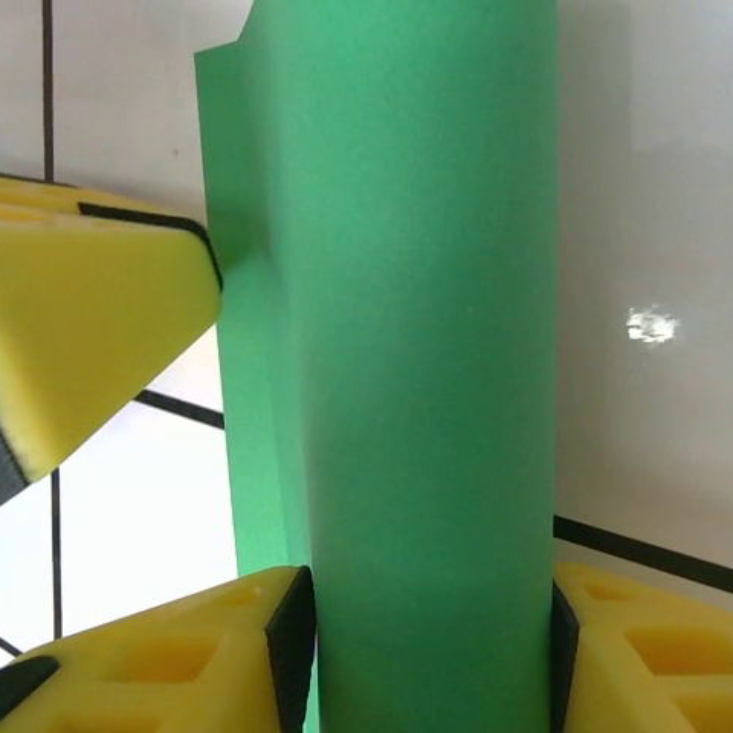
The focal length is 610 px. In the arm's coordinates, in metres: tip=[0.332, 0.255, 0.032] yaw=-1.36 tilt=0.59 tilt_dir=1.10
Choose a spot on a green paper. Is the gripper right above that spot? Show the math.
Green paper: at (423, 384)
Going straight down, the gripper lands at: (420, 595)
Error right in the picture ≈ 0.013 m
Error up in the picture ≈ 0.036 m
Picture right, in the arm's axes = (cos(yaw), sin(yaw)) = (cos(-1.36), sin(-1.36)) = (0.209, -0.978)
Picture up, in the arm's axes = (-sin(yaw), cos(yaw)) = (0.978, 0.209)
Move = error right × picture right + error up × picture up = 0.013 × (0.209, -0.978) + 0.036 × (0.978, 0.209) = (0.038, -0.005) m
New position = tip + move = (0.332, 0.255) + (0.038, -0.005) = (0.370, 0.250) m
Length of the move = √(0.038² + (-0.005)²) = 0.038 m
Lined up (within 0.02 m)? 0.038 ≥ 0.02, so no
